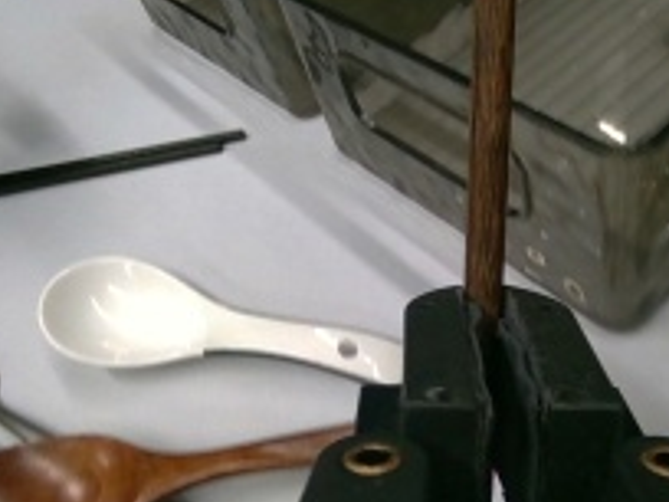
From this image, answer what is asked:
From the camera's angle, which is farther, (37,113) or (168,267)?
(37,113)

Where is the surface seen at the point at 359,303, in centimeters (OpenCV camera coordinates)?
(0.9, 1.8, 24.6)

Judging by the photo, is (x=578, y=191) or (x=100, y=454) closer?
(x=578, y=191)

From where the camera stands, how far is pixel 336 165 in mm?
295

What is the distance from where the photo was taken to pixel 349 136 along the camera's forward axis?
27.6 centimetres

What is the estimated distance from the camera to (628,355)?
0.201 m

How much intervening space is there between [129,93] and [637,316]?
0.279 m

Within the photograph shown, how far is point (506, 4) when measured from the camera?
0.085 metres

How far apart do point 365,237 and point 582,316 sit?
8.6cm

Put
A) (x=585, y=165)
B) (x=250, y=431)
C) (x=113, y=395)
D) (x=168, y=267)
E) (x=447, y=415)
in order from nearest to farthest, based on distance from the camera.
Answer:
(x=447, y=415) < (x=585, y=165) < (x=250, y=431) < (x=113, y=395) < (x=168, y=267)

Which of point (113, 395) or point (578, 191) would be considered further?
point (113, 395)

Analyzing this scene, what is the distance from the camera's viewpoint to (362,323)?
0.240 meters

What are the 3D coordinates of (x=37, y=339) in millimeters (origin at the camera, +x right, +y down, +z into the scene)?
(-113, 34, 284)

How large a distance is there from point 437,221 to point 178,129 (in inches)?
5.79

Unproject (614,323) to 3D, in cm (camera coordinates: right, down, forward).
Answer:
(8.4, 2.1, 20.4)

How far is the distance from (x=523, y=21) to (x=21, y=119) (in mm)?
261

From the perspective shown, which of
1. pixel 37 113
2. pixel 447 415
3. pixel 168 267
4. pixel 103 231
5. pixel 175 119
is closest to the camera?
pixel 447 415

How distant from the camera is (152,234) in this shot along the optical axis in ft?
0.994

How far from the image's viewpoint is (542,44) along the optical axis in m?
0.304

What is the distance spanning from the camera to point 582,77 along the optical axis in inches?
11.11

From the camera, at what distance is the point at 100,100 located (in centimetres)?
38.2

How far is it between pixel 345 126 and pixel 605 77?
0.106m

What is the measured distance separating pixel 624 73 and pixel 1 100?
32.6 centimetres
